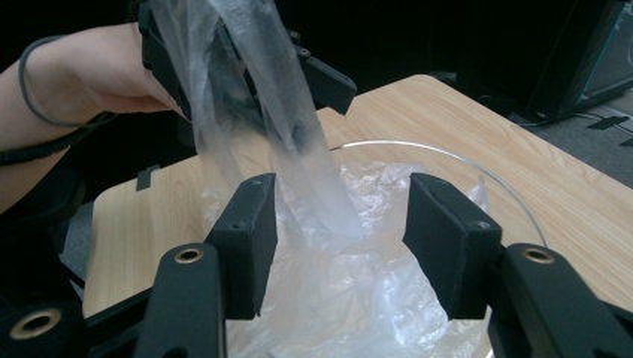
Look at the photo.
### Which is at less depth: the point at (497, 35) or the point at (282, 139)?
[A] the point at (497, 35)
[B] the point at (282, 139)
B

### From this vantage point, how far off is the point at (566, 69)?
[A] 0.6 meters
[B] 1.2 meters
B

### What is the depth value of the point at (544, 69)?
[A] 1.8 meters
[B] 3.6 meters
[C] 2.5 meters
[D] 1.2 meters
D

